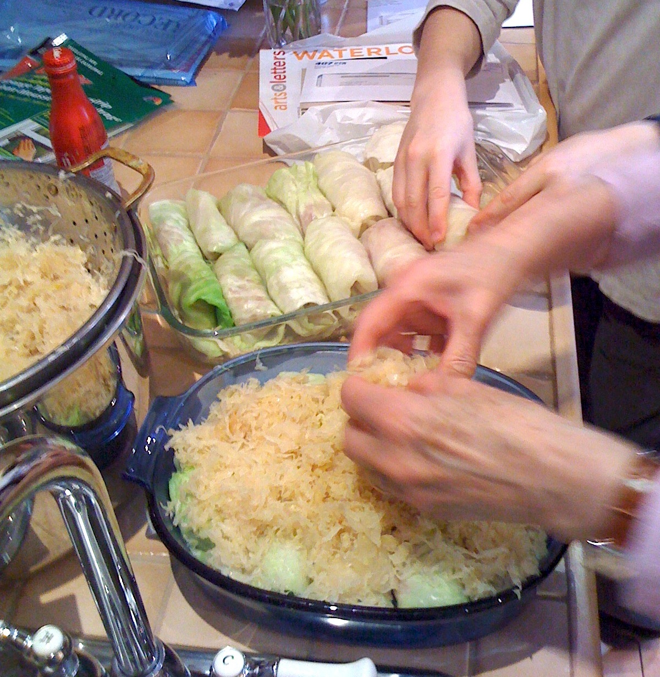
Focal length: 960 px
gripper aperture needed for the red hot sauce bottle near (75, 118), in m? 0.051m
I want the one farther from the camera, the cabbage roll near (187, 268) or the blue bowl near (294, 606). The cabbage roll
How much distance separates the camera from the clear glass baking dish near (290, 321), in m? 0.872m
